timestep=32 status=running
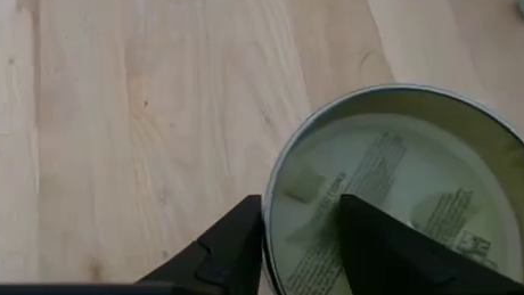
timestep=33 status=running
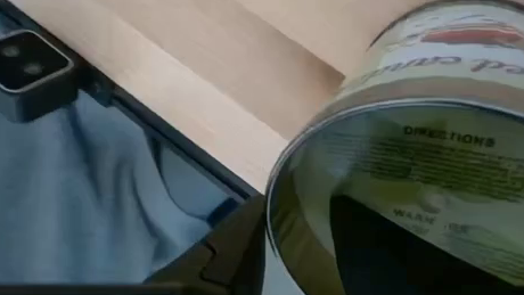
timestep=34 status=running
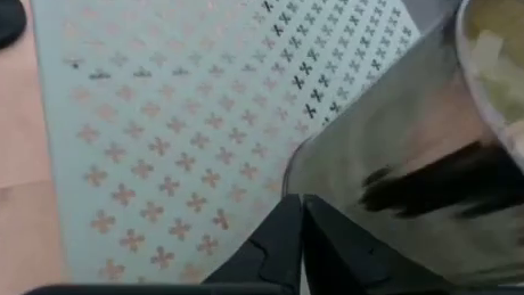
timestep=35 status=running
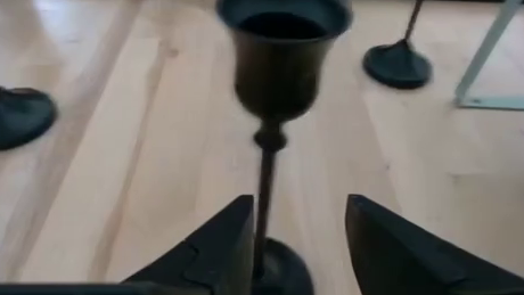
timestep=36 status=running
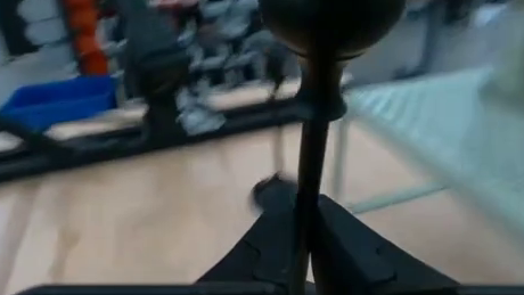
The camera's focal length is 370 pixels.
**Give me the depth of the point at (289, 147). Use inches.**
20.5

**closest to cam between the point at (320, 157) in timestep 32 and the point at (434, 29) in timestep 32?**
point at (320, 157) in timestep 32

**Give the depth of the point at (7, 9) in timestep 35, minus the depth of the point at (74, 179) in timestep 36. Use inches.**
-2.6

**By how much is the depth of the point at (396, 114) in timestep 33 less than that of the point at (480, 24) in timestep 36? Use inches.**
126.8

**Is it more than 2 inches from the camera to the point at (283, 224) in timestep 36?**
Yes

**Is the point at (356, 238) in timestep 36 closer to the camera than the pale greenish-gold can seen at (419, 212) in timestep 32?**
Yes

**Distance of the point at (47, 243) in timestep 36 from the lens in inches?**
14.9

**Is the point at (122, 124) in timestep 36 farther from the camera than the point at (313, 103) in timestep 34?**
Yes

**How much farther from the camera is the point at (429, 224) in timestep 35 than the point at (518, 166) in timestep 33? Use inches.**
6.4

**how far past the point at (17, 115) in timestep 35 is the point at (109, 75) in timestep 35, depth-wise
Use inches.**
2.4

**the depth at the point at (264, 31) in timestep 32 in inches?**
8.1

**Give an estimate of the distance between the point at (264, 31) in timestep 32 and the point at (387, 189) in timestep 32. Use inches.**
5.1

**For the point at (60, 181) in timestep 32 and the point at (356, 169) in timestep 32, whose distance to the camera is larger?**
point at (60, 181) in timestep 32

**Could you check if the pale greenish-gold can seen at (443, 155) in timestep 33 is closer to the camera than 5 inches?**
Yes

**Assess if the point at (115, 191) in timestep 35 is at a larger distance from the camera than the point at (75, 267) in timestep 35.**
Yes

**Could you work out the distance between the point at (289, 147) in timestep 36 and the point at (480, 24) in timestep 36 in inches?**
140.6

